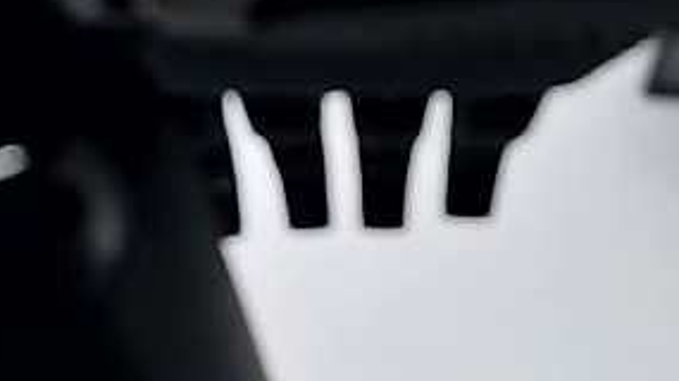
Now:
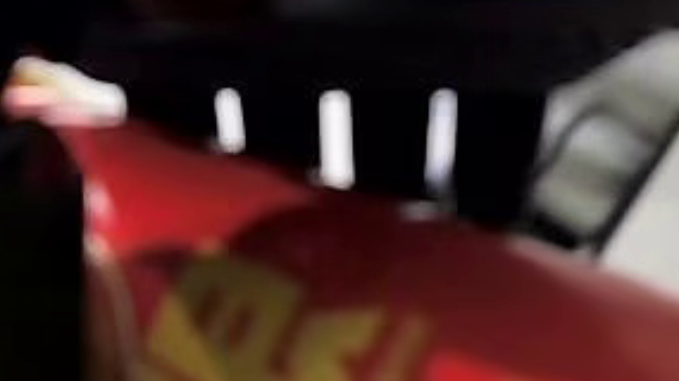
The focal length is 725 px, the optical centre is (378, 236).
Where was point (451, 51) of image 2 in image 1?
on the gripper
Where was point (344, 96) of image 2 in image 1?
on the gripper
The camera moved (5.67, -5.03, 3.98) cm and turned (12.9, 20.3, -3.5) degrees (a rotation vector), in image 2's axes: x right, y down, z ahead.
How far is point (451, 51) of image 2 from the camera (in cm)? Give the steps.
In image 1: it moves with the camera, so can't triangulate
Depth by eye ~ 6.5 cm
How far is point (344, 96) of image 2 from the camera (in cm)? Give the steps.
In image 1: it moves with the camera, so can't triangulate
Depth by eye ~ 7.6 cm
